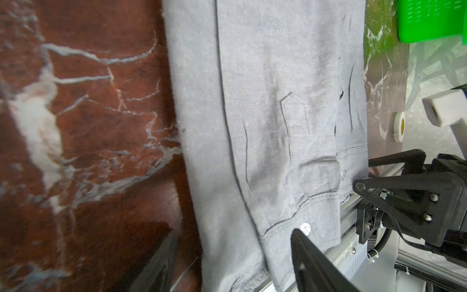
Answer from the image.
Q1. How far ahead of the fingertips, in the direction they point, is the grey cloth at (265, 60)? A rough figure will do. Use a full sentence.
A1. In the gripper's forward direction, the gap from the tips to the grey cloth at (265, 60) measures 7 centimeters.

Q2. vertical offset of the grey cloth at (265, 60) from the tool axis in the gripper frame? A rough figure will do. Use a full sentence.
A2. The up/down offset of the grey cloth at (265, 60) from the tool axis, in the gripper's frame, is 9 centimeters up.

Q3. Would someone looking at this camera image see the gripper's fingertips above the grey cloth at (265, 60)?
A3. No.

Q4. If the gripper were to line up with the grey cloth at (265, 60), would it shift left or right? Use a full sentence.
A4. The side of the gripper that the grey cloth at (265, 60) is on is the right.

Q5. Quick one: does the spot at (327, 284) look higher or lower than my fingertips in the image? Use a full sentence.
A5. In the image, the spot at (327, 284) appears lower than the fingertips.

